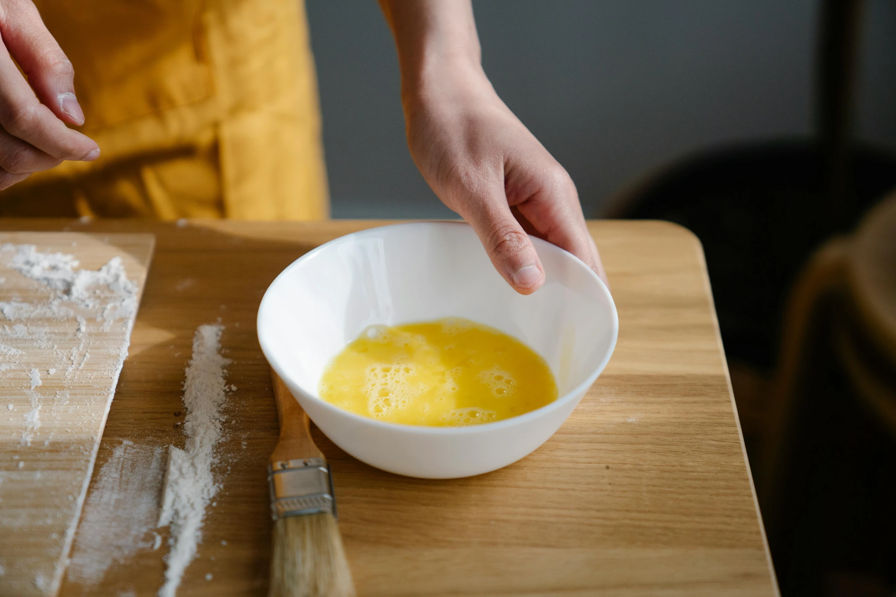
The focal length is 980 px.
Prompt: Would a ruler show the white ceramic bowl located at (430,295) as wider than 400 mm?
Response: No

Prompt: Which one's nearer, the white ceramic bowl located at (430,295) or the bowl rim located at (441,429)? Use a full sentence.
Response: Looking at the white ceramic bowl located at (430,295) and the bowl rim located at (441,429), what sits nearer the lens is the bowl rim.

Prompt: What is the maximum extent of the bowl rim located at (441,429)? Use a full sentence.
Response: The estimate for the length of the bowl rim located at (441,429) is 6.1 in.

